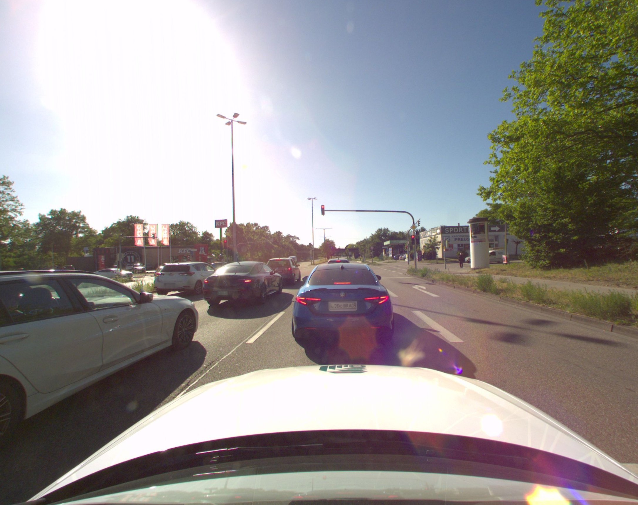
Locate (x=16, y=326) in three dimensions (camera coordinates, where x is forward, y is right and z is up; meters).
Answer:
(2.66, -2.60, -0.63)

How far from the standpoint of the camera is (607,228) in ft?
37.8

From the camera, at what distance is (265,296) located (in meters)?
10.0

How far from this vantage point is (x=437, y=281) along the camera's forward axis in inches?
618

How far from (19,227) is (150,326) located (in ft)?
94.7

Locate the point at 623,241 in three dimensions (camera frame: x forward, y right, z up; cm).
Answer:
(1210, 1402, 50)

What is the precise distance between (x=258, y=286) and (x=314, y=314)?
5016 mm

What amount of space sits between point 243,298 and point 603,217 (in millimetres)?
15553

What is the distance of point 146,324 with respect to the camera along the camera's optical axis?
4.12 m

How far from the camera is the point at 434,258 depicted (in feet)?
172

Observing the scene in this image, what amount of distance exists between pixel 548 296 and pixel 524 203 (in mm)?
9458

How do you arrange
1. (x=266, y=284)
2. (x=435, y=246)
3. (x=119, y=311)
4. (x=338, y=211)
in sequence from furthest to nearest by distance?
(x=435, y=246) → (x=338, y=211) → (x=266, y=284) → (x=119, y=311)

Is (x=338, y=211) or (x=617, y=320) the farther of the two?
(x=338, y=211)

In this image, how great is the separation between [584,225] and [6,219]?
37.6m

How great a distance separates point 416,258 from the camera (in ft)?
201

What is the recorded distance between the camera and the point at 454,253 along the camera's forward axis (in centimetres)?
5313

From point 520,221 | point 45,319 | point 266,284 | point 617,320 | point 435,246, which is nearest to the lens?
point 45,319

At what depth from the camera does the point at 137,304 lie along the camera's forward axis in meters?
4.09

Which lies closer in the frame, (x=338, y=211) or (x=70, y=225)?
(x=338, y=211)

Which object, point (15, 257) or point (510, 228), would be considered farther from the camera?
point (15, 257)

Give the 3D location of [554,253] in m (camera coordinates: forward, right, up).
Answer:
(13.52, 11.92, -0.03)

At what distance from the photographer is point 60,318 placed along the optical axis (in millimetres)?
3034

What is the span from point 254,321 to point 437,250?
181ft
